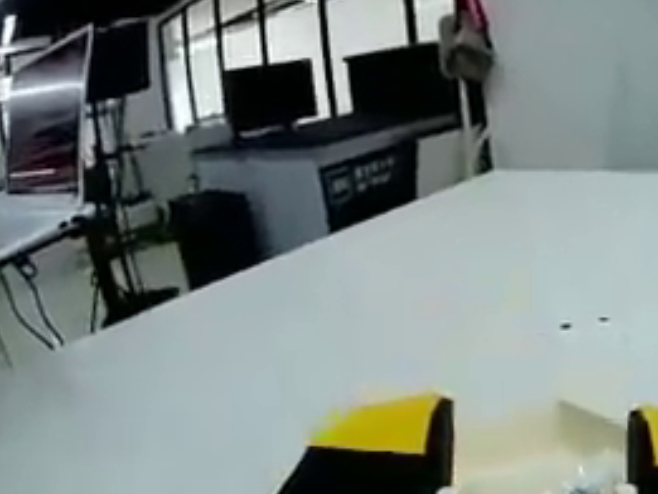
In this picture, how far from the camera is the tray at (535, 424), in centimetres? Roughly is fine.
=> 30
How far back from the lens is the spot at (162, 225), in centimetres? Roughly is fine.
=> 462
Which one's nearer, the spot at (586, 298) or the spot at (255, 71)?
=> spot at (586, 298)
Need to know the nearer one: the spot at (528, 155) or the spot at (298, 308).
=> spot at (298, 308)
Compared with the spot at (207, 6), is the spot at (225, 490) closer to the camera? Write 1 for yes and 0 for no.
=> 1
